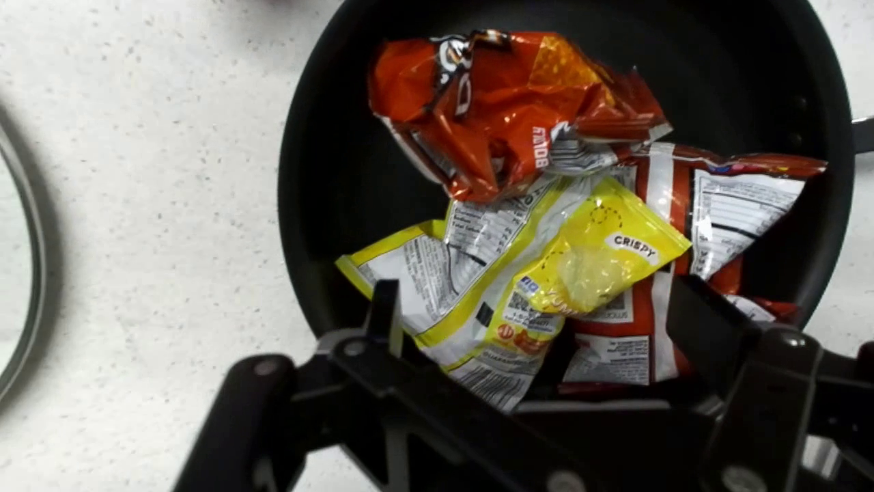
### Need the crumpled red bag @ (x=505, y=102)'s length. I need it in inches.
around 4.7 inches

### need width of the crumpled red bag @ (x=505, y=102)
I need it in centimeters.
About 6.4 centimeters.

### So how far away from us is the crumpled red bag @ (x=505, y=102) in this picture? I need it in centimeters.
Somewhere near 21.0 centimeters.

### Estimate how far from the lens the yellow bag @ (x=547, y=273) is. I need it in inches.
Close to 9.8 inches.

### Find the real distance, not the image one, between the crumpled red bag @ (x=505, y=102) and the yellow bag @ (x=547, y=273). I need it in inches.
3.5 inches

